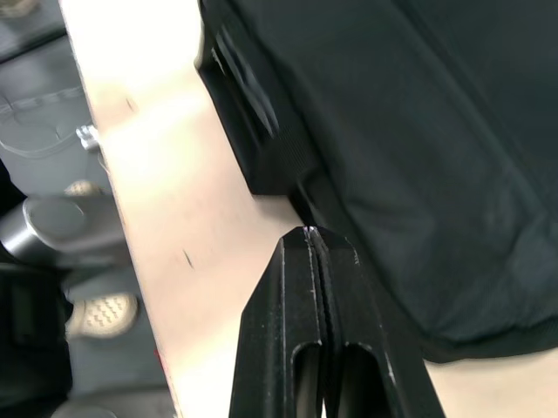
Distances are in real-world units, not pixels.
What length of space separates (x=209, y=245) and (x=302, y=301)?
16.6 centimetres

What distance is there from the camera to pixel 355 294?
0.066m

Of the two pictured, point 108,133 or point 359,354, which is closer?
point 359,354

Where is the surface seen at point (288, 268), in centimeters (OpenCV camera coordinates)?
(0.2, 1.3, 7.2)

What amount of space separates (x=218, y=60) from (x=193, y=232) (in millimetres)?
133

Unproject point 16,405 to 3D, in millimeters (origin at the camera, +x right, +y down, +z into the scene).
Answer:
(-236, 178, 306)

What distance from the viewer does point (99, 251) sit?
42.3 centimetres

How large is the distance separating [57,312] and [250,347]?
0.404 m

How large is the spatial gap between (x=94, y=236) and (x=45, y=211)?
0.195ft

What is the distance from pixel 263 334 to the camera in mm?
60

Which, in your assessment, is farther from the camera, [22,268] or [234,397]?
[22,268]

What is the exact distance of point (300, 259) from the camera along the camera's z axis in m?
0.074

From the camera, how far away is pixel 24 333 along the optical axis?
326 mm

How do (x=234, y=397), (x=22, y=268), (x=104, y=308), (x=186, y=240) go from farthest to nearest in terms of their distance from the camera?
(x=104, y=308) → (x=22, y=268) → (x=186, y=240) → (x=234, y=397)

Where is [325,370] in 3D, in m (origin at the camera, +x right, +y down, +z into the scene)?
(0.008, 0.029, 0.061)

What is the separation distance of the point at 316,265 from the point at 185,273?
0.161 metres

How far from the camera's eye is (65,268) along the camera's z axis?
40.7 cm

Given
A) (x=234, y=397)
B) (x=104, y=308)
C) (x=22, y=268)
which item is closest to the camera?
(x=234, y=397)

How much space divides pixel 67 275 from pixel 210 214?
294 millimetres

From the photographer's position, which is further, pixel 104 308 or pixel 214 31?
pixel 104 308

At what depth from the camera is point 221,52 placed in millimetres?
248

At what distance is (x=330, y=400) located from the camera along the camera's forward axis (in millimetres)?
64

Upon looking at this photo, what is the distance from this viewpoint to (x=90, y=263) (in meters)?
0.427
